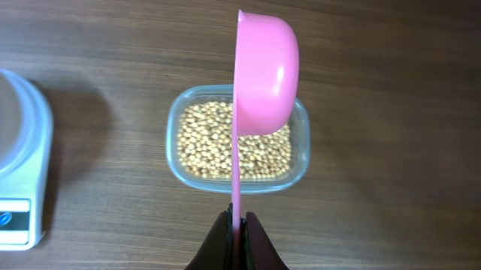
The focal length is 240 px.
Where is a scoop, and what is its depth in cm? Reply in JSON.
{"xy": [266, 73], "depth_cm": 10.4}
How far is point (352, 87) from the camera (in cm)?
37.4
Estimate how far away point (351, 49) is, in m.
0.384
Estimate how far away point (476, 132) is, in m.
0.382
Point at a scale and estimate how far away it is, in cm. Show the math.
Pixel: (25, 112)
Edges: (26, 80), (26, 249)
Size in the image = 249 − 80 = 169 px
Actual size ≈ 20.8 cm
Depth = focal length × actual size / size in the image = 240 × 20.8 / 169 = 29.5 cm
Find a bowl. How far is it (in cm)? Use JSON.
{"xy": [201, 94], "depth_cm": 27.8}
